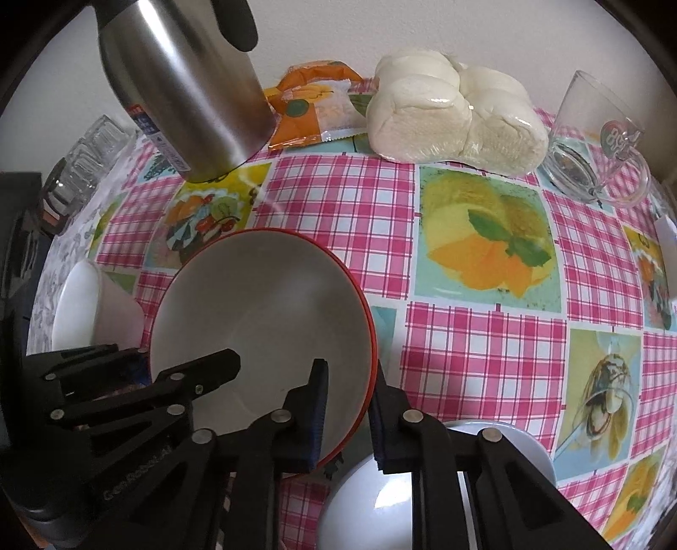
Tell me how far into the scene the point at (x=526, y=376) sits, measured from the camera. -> Approx. 132 mm
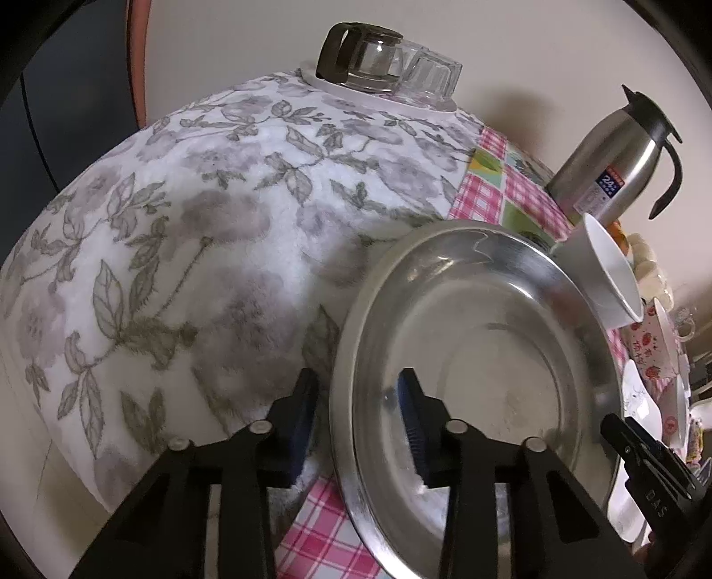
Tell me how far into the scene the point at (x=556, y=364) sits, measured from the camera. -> Approx. 163 mm
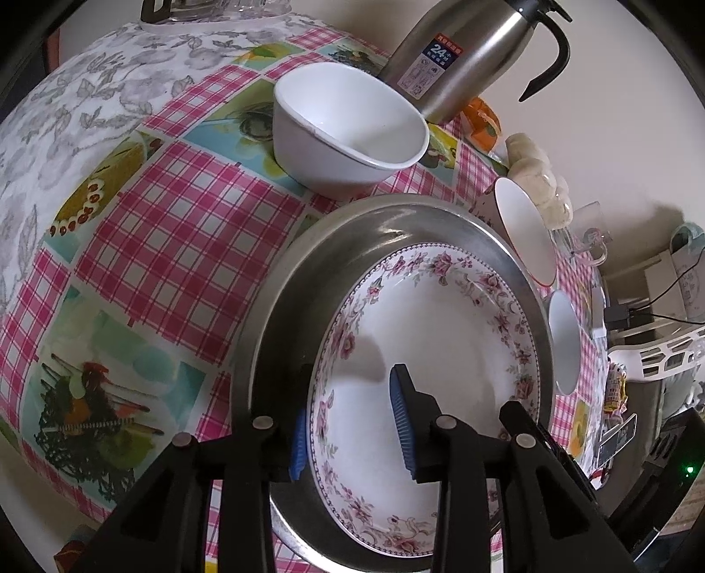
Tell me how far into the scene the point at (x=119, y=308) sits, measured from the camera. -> Approx. 114 mm
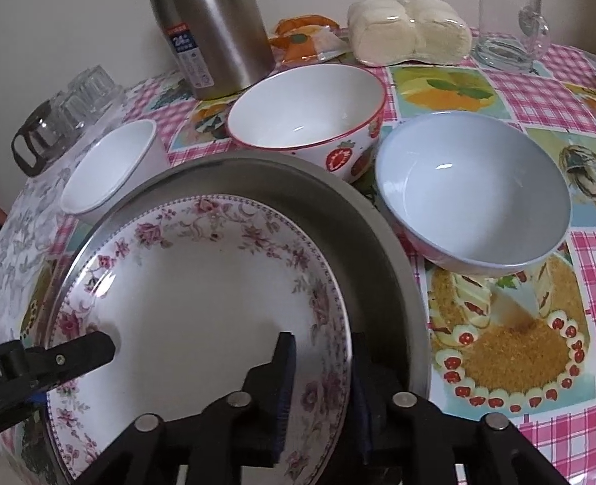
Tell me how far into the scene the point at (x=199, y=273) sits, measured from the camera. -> Approx. 170 mm
